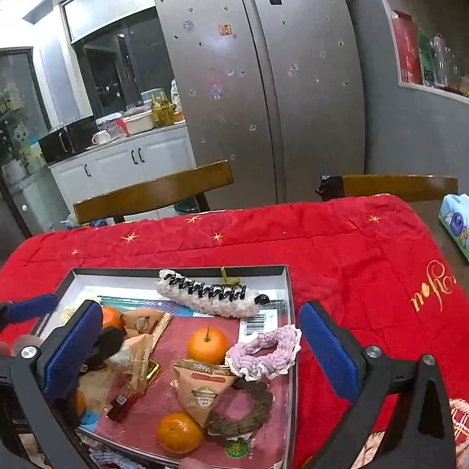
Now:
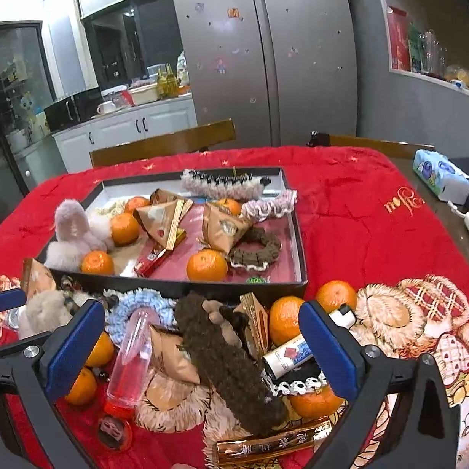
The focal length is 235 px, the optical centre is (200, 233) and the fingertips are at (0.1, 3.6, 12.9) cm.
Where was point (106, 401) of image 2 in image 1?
out of view
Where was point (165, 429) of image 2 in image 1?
out of view
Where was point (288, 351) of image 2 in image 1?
out of view
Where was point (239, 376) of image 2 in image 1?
out of view
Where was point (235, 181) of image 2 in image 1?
[222, 295]
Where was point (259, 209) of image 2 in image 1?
[247, 372]
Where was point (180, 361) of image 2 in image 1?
out of view
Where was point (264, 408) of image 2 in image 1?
out of view
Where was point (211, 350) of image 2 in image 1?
out of view
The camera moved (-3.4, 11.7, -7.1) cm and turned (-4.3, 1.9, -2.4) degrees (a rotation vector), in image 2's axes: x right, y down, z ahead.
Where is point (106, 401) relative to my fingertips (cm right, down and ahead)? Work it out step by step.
Same point in image 1: out of view, so can't triangulate
Depth by eye ≈ 13.5 cm
Right of the camera ≈ -7.2 cm
Down from the camera ≈ 12.9 cm
From the fingertips = (right, down, depth) - fingertips = (-7.2, 12.9, 13.5) - (0.1, 3.6, 12.9) = (-7.3, 9.3, 0.6) cm
Is that point where the fingertips would close? no
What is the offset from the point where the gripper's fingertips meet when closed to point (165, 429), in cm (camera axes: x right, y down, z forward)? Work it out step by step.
Same point in image 1: out of view, so can't triangulate
Depth by eye ≈ 12.8 cm
Right of the camera ≈ -2.6 cm
Down from the camera ≈ 14.6 cm
From the fingertips = (right, down, depth) - fingertips = (-2.6, 14.6, 12.8) - (0.1, 3.6, 12.9) = (-2.7, 11.0, -0.1) cm
Is that point where the fingertips would close? no
